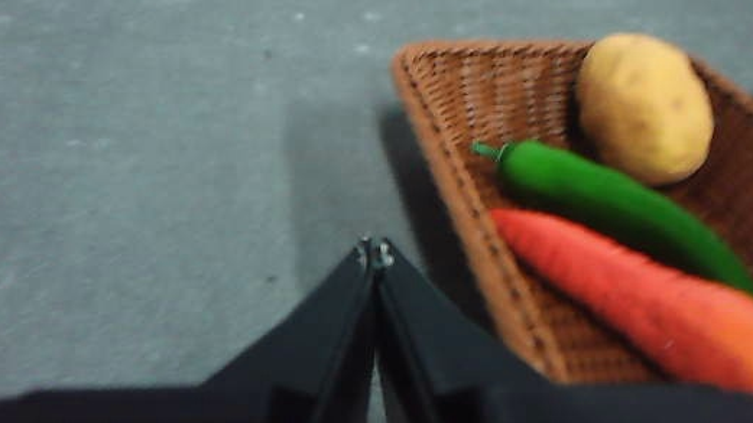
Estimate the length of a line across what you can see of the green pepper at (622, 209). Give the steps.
True size: about 13.5 cm
Edge pixels: (471, 148), (739, 256)
Apparent size = sqrt((739 - 471)^2 + (256 - 148)^2) = 289 px
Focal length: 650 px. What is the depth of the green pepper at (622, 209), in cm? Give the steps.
Depth = focal length * true size / apparent size = 650 * 13.5 / 289 = 30.4 cm
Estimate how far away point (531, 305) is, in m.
0.212
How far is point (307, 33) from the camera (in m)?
0.550
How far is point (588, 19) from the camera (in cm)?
63.0
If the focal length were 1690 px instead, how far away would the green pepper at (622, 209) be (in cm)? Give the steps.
Depth = focal length * true size / apparent size = 1690 * 13.5 / 289 = 78.9 cm
